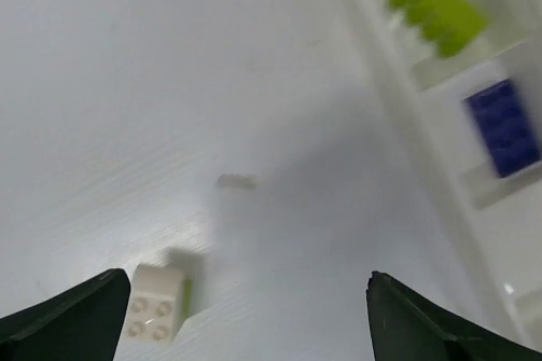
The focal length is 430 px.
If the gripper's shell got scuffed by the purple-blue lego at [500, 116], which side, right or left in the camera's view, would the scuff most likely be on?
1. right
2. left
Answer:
1
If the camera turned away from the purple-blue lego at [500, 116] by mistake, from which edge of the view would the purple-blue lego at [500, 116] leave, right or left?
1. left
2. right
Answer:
2
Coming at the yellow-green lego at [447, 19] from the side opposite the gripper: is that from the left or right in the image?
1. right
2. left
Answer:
1
